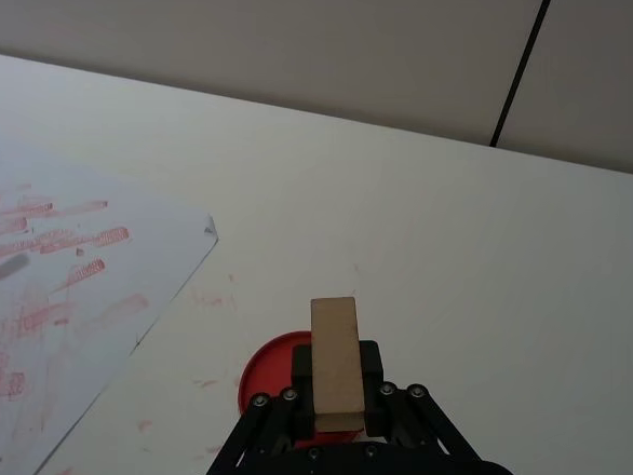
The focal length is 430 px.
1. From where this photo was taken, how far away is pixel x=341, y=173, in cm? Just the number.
30.7
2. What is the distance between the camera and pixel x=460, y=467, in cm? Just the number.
10.3
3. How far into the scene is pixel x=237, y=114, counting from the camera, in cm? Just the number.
36.3
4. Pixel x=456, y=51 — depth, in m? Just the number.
0.278
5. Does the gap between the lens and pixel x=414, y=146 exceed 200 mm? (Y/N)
Y.
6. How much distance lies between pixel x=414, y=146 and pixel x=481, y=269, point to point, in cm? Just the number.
11.3
